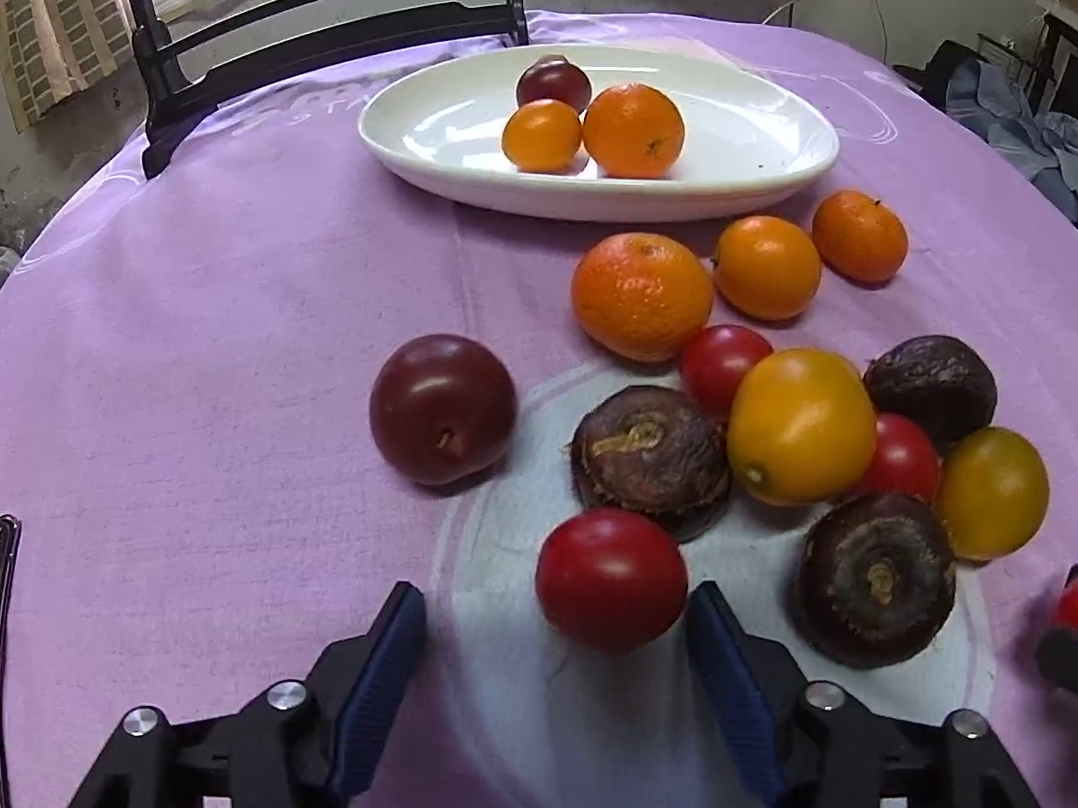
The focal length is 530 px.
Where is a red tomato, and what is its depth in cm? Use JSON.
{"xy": [611, 580], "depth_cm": 10.2}
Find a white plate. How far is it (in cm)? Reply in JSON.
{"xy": [759, 143], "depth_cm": 24.5}
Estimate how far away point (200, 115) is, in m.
0.358
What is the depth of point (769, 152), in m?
0.238
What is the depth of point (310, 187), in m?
0.239
